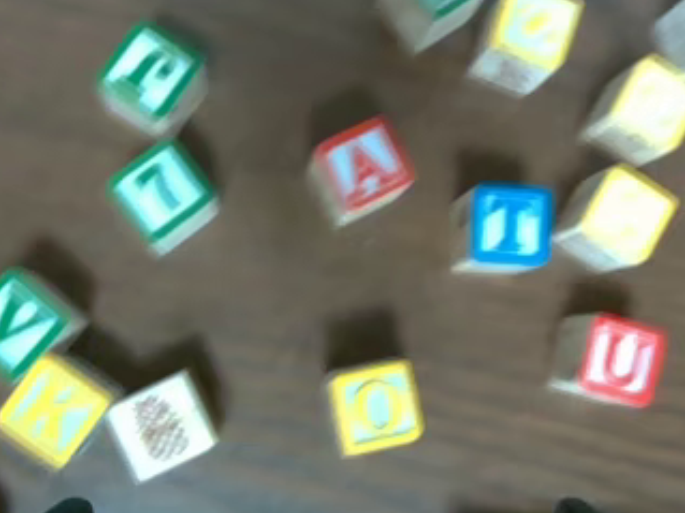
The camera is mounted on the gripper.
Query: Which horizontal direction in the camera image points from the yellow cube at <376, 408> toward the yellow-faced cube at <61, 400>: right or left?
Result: left
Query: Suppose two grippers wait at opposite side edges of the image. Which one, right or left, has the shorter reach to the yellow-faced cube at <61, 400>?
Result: left
